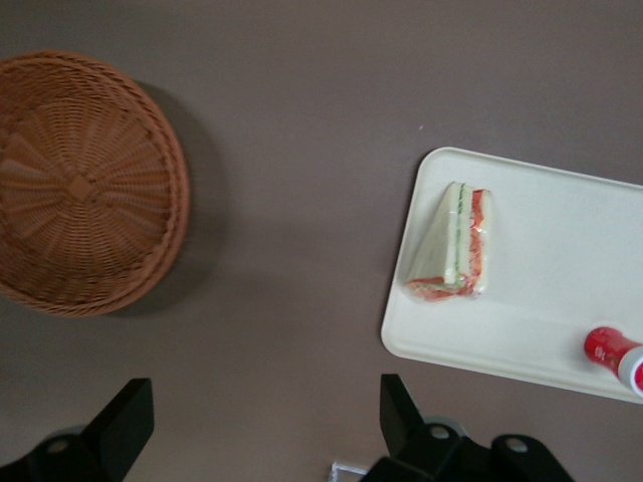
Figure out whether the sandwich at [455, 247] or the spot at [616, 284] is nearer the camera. sandwich at [455, 247]
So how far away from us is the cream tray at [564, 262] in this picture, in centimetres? 48
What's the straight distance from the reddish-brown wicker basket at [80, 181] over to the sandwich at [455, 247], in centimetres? 44
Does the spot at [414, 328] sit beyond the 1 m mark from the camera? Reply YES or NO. NO
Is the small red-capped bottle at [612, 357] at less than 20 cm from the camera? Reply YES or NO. NO
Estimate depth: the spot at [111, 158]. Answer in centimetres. 46
